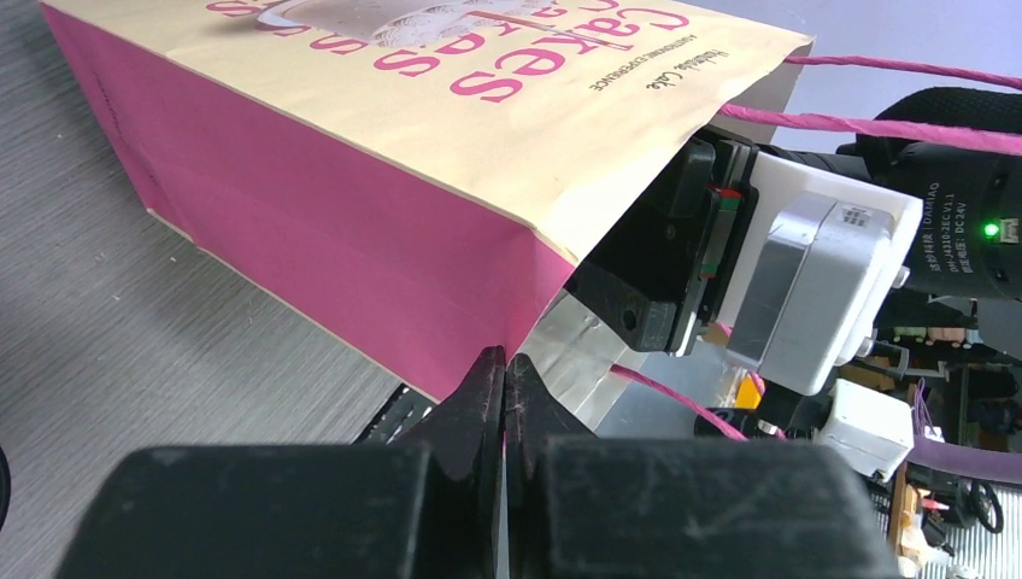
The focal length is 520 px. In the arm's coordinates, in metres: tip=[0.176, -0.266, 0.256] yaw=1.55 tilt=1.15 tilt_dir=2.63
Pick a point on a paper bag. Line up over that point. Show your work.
Paper bag: at (406, 180)
Spot straight below the gripper: (428, 351)
Error right in the image ~ -0.033 m
Error up in the image ~ 0.044 m
Image right, in the arm's axes = (cos(yaw), sin(yaw)) = (cos(1.55), sin(1.55)) = (0.021, 1.000)
Image up, in the arm's axes = (-sin(yaw), cos(yaw)) = (-1.000, 0.021)
Move = error right * image right + error up * image up = -0.033 * (0.021, 1.000) + 0.044 * (-1.000, 0.021) = (-0.045, -0.032) m
Goal = tip + move = (0.176, -0.266) + (-0.045, -0.032) = (0.131, -0.298) m
Length of the move = sqrt((-0.045)**2 + (-0.032)**2) = 0.055 m
Lined up before the move (within 0.02 m)? 0.055 >= 0.02, so no
